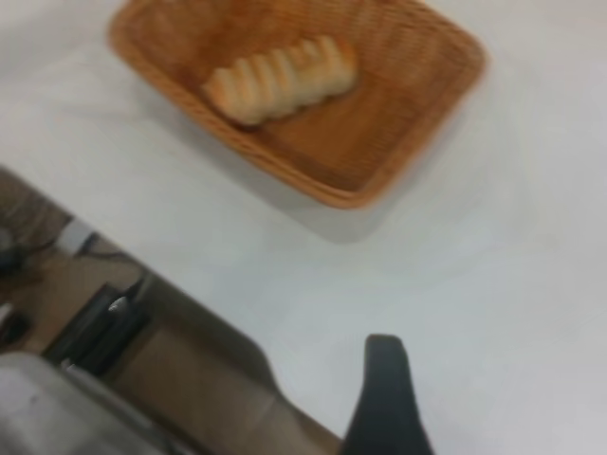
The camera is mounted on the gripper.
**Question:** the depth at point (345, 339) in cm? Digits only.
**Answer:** 51.3

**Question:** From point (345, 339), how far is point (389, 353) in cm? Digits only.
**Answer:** 40.6

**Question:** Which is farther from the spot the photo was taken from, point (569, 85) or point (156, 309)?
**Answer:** point (156, 309)

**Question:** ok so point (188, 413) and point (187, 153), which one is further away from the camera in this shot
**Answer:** point (188, 413)

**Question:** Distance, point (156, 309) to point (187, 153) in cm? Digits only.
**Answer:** 90.6

